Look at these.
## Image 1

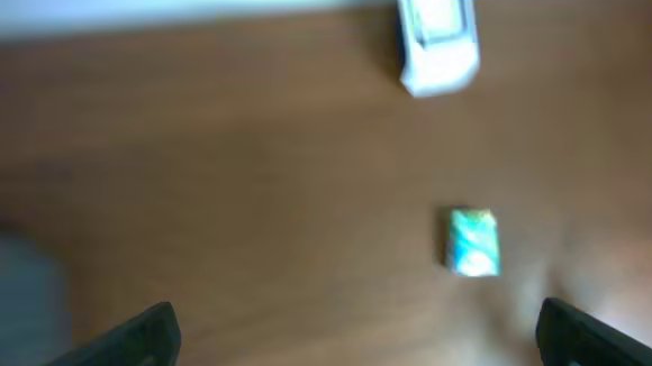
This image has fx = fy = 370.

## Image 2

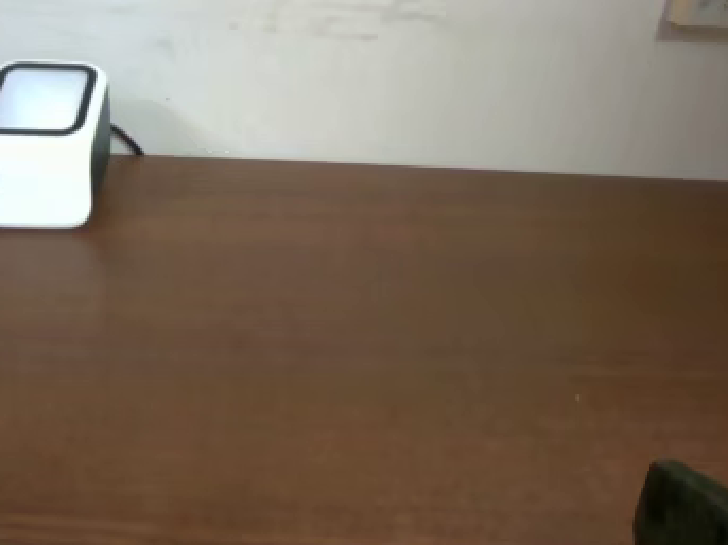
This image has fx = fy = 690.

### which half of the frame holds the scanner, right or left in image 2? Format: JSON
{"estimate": "left"}

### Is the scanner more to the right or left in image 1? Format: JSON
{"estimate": "right"}

